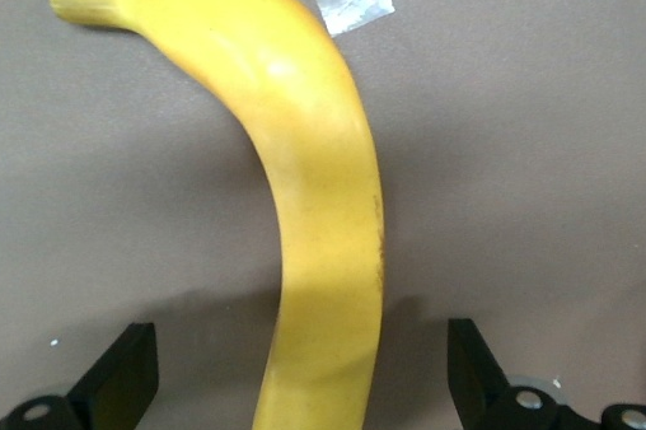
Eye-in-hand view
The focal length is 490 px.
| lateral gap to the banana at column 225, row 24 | left by 20 millimetres |
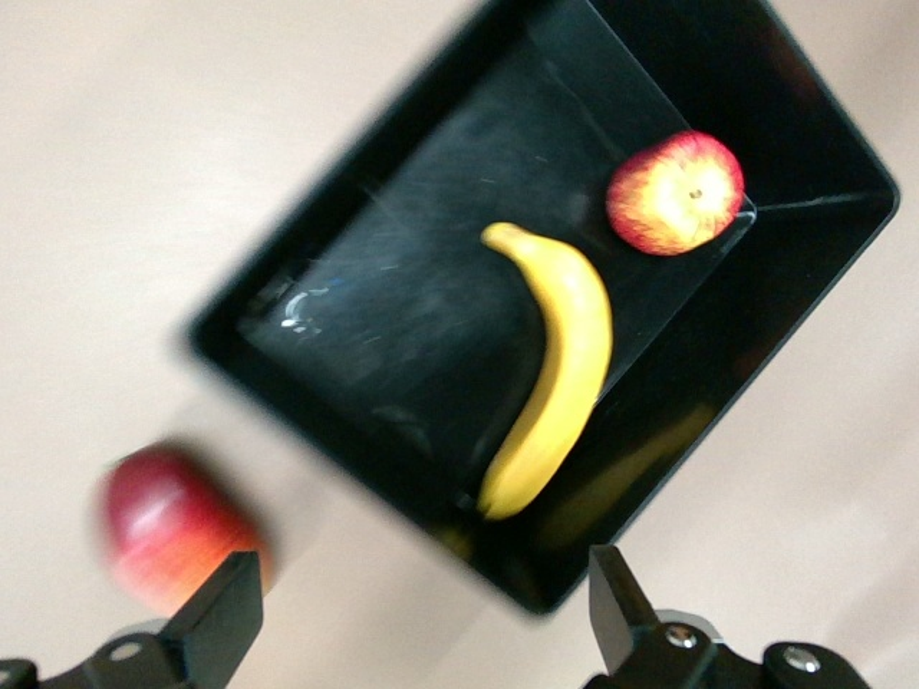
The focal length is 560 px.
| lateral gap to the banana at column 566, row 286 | right by 74 millimetres |
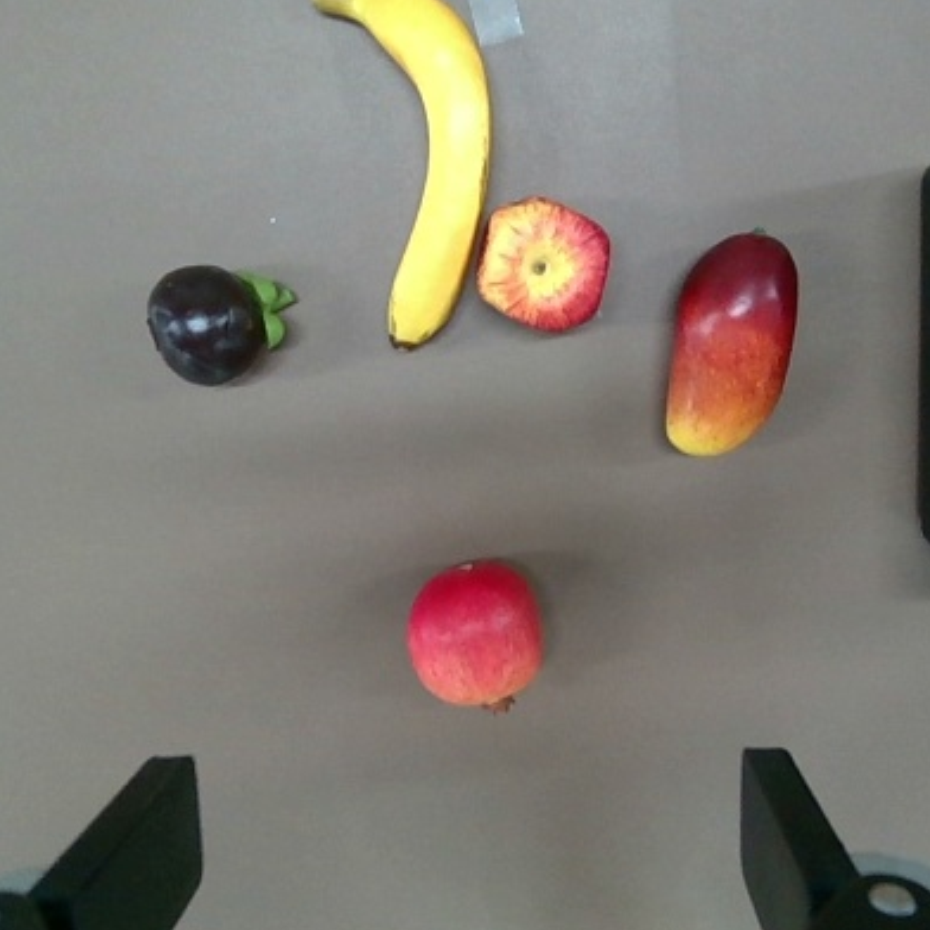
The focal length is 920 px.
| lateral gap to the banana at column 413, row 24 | left by 49 millimetres |
